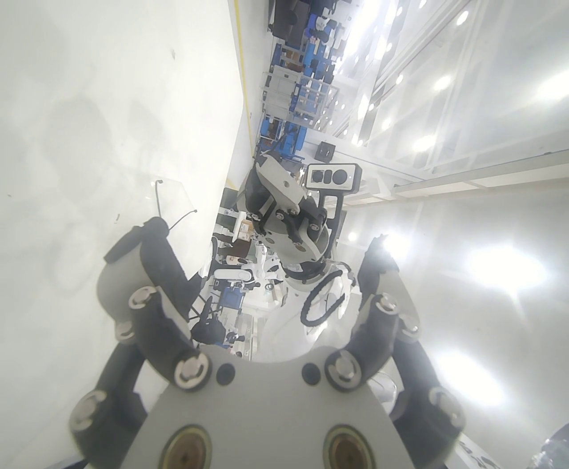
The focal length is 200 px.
1. Find which of the surface at (346, 137) and the surface at (76, 185) lies farther from the camera.
the surface at (346, 137)
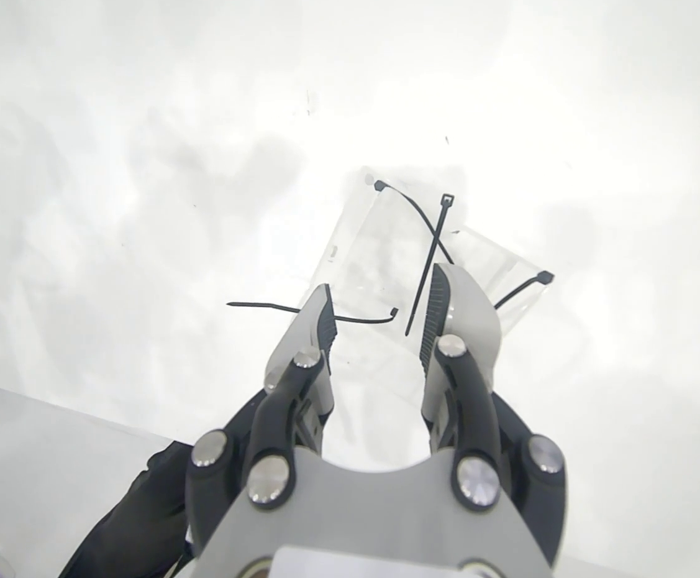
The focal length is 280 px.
2. Find which of the surface at (358, 21) and the surface at (79, 458) lies farther from the camera.
the surface at (79, 458)
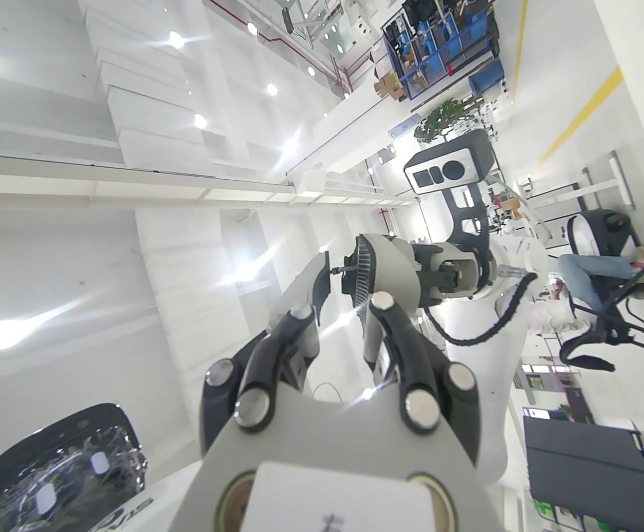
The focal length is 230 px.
3. Find which of the surface at (549, 101) and the surface at (443, 21) lies farther from the camera.
the surface at (443, 21)
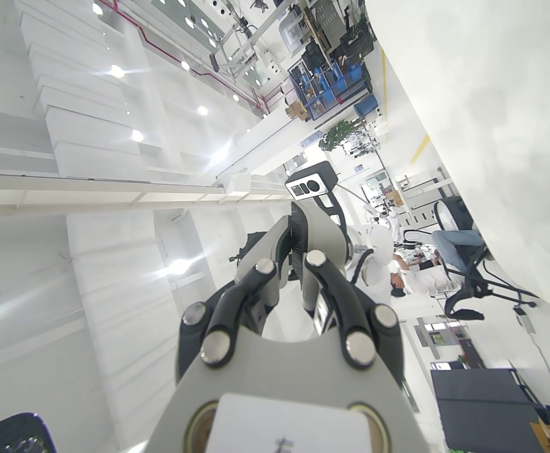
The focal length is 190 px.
4. Find which of the surface at (343, 59) and the surface at (458, 205) lies farther from the camera.
the surface at (343, 59)
